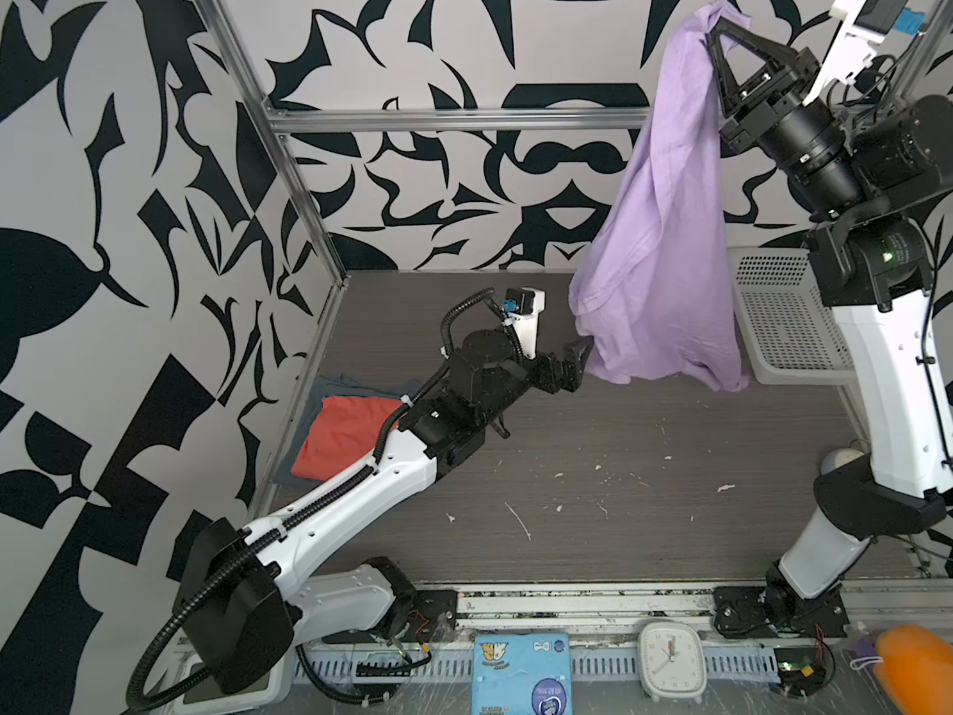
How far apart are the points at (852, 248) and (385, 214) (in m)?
1.00
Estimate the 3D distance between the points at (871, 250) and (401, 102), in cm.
86.1
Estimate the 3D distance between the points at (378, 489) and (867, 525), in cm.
48.1
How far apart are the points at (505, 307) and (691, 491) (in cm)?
52.8
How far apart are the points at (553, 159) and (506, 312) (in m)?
0.56
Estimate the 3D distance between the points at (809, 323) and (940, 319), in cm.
30.9
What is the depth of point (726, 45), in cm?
42.3
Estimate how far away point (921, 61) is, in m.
0.86
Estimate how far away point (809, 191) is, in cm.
43.6
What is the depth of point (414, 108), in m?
0.96
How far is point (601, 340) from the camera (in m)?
0.69
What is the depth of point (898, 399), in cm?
42.1
